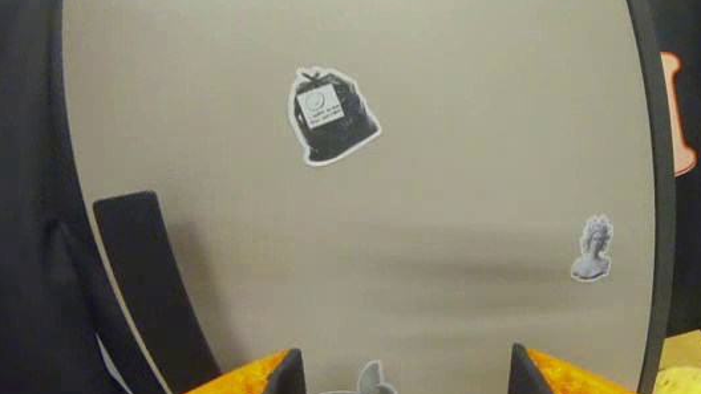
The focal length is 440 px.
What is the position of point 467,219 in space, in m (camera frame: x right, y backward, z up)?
(0.070, -0.247, -0.016)

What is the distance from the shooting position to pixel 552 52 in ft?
0.736

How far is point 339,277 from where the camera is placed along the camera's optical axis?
10.12 inches

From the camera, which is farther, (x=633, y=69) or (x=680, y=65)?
(x=680, y=65)

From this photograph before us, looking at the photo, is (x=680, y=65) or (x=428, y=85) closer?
(x=428, y=85)

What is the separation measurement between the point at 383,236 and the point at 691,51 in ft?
3.012

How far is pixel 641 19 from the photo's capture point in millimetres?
209

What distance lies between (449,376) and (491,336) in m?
0.045

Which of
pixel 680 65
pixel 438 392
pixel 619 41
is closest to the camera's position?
pixel 619 41

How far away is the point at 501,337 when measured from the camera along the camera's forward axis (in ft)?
0.848

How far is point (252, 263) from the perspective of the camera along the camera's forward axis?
0.256 m

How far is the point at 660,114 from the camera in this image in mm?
219

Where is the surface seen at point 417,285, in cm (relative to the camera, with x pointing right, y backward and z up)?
(4.1, -25.6, -6.3)

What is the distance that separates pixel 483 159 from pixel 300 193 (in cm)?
11.0

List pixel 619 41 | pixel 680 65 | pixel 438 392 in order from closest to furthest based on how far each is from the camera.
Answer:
pixel 619 41, pixel 438 392, pixel 680 65

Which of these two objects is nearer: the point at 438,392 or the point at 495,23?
the point at 495,23

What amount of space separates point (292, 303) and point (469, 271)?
11.3 centimetres

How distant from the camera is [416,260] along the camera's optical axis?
0.253 m

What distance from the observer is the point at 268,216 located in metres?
0.251

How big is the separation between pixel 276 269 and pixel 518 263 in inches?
5.92

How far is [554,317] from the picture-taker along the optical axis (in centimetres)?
25.1

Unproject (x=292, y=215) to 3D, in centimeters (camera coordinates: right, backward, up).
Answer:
(-3.5, -25.1, -1.3)

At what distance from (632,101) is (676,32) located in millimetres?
760
